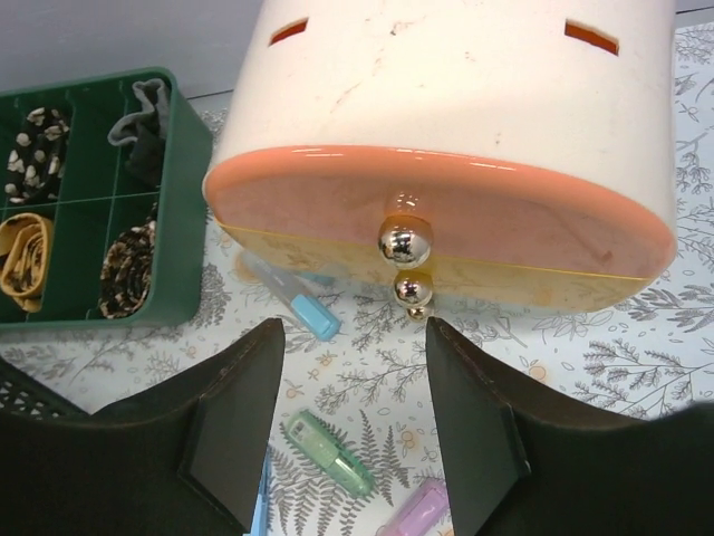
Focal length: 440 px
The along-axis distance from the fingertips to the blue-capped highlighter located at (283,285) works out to 16.9 cm.
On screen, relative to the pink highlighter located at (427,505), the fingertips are higher.
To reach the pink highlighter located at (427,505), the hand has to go right.
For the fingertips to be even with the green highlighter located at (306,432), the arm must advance 5.0 cm.
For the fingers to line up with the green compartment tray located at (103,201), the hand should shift 23.2 cm left.
